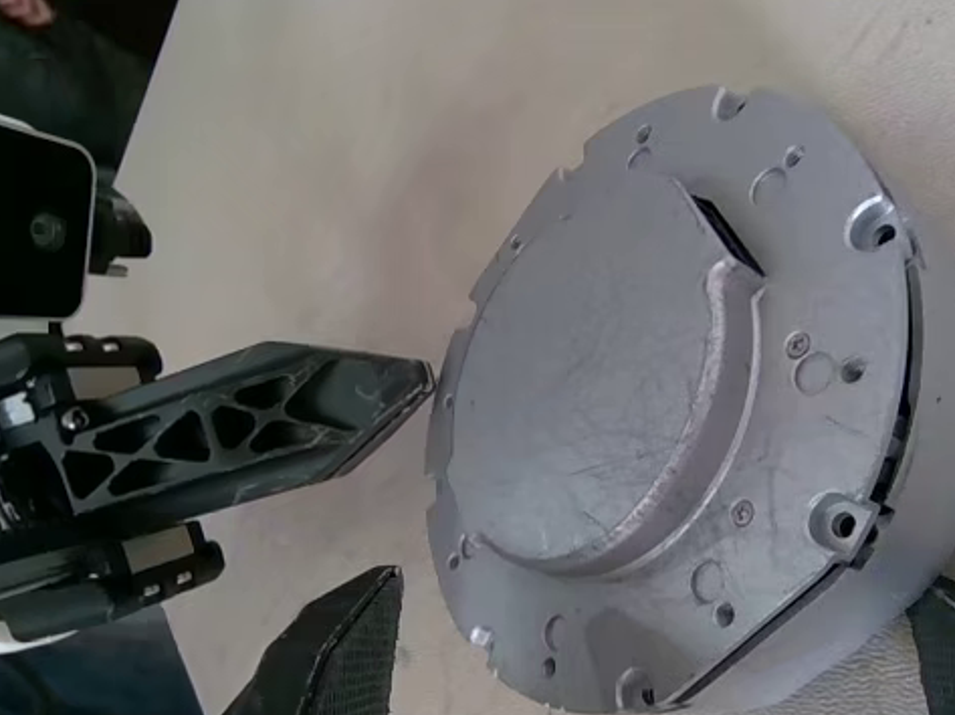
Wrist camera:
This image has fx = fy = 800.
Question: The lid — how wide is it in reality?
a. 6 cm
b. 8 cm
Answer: b

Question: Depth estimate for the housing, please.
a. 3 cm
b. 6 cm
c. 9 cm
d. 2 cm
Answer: c

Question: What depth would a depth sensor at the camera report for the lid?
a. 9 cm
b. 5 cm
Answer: a

